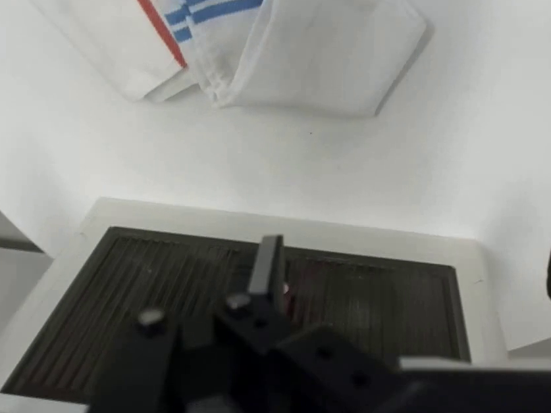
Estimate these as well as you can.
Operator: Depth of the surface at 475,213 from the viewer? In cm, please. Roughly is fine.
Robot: 50 cm
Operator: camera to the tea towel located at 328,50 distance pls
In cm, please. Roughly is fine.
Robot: 42 cm
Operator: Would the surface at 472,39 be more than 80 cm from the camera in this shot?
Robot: no
